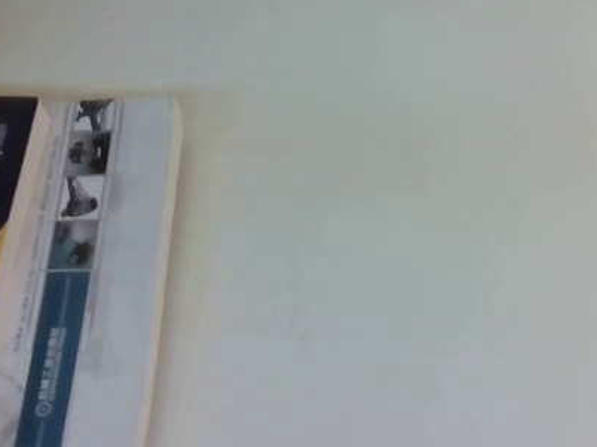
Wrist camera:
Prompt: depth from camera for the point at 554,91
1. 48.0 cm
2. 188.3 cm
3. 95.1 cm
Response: 1

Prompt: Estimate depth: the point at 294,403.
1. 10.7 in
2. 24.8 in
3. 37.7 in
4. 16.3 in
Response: 4

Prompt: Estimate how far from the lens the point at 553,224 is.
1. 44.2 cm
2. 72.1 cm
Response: 1

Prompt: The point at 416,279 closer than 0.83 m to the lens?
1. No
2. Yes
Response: 2

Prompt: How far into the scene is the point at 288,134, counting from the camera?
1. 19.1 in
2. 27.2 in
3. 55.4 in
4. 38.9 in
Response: 1

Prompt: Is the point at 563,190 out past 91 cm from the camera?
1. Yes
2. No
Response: 2

